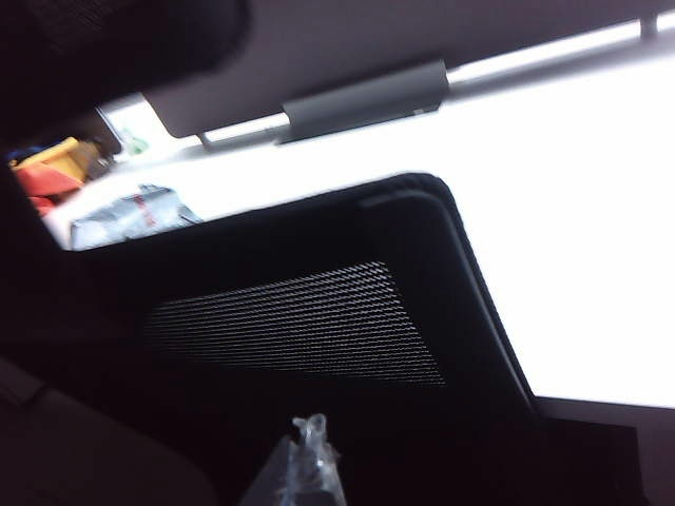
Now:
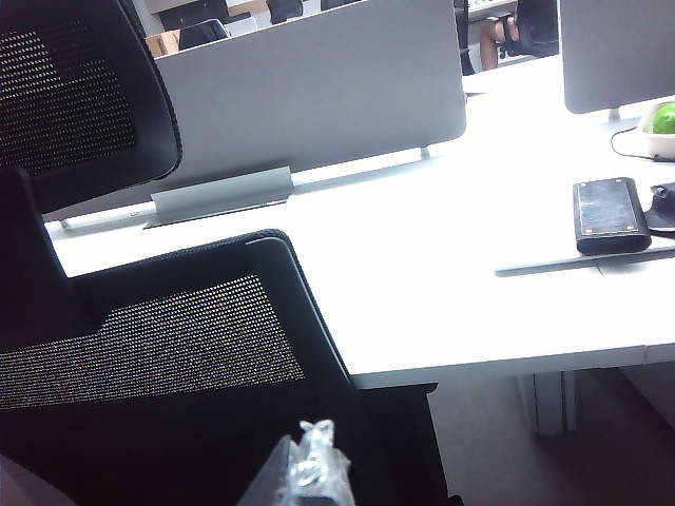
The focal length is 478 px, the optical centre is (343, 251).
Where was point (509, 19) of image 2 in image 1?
out of view
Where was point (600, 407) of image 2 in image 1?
out of view
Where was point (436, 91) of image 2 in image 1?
out of view
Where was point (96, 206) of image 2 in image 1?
[232, 120]
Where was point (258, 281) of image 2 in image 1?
[388, 271]
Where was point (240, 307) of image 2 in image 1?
[358, 305]
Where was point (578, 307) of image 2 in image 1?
out of view
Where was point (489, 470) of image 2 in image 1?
out of view
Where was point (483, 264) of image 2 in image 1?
out of view
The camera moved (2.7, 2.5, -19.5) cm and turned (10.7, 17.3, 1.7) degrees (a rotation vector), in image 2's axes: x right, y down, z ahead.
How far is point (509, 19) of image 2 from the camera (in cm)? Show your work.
In image 1: out of view, so can't triangulate
Depth ≈ 371.4 cm
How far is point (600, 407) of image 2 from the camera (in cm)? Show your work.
In image 1: out of view, so can't triangulate
Depth ≈ 133.0 cm
